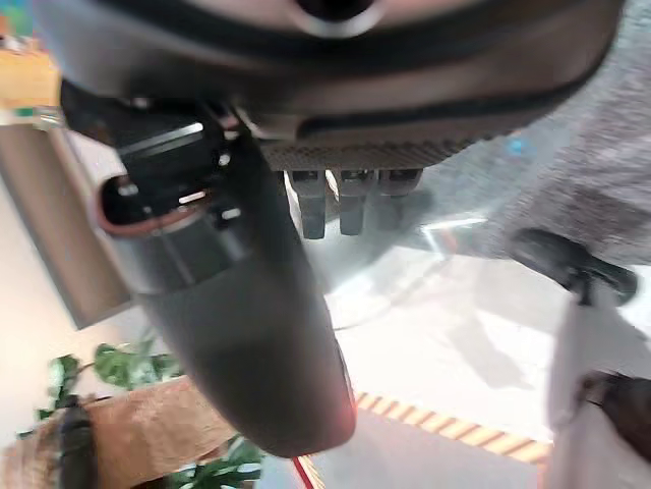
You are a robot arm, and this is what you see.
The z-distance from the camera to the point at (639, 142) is 44 cm.
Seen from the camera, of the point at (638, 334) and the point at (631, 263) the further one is the point at (631, 263).
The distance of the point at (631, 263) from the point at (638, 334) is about 21 cm.
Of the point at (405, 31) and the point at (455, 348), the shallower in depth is the point at (405, 31).
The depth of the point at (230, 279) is 7 cm.
